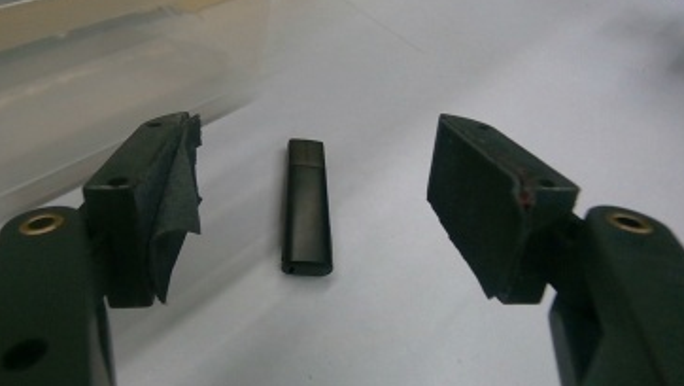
The small black stick located at (308, 207) measures 0.017 m across.
From where the picture was taken, the pulled-out drawer located at (80, 65) is about 0.197 m away.
